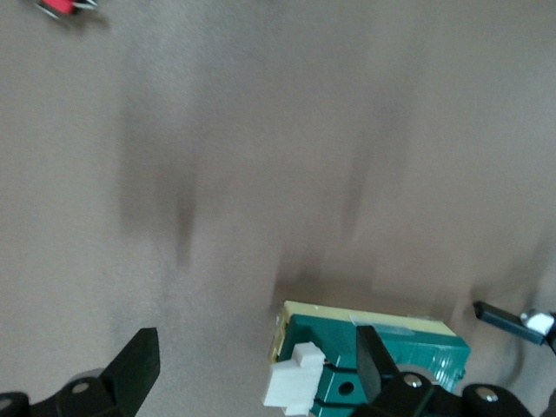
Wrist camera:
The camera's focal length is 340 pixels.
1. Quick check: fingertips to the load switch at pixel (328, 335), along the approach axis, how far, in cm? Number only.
1.8
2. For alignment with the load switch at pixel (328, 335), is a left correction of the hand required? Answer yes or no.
No
